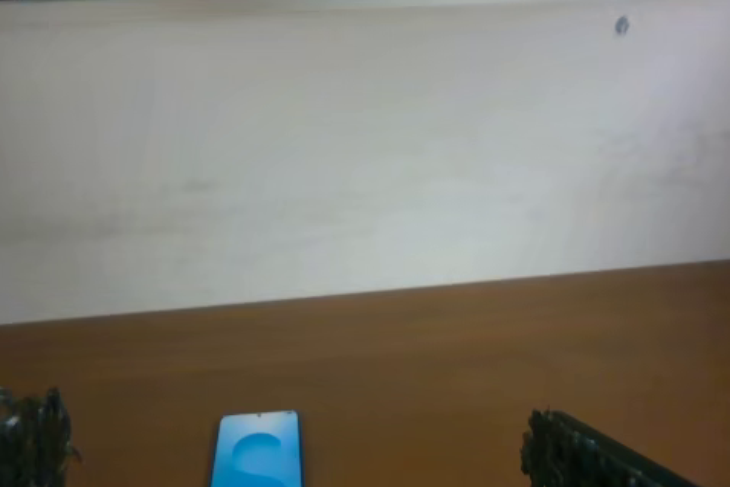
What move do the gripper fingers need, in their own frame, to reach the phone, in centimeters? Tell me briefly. Looks like 4 cm left, 27 cm down and 21 cm forward.
